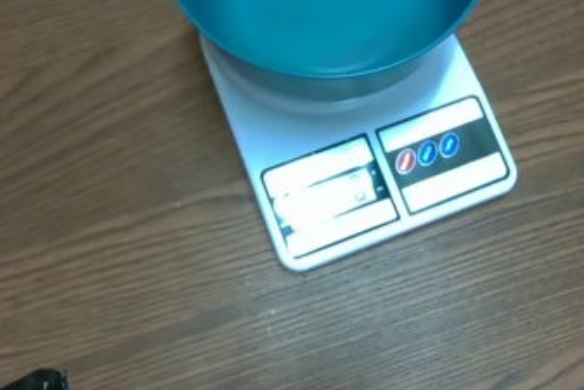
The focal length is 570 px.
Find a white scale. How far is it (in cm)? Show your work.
Pixel: (368, 165)
Edges: (243, 159), (473, 73)
Size in pixels = √((473 - 243)² + (159 - 73)²) = 246 px
Actual size ≈ 15.1 cm
Depth = focal length · actual size / size in pixels = 570 · 15.1 / 246 = 35.0 cm
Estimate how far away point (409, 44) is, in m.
0.326
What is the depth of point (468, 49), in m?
0.379
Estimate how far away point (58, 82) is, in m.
0.366
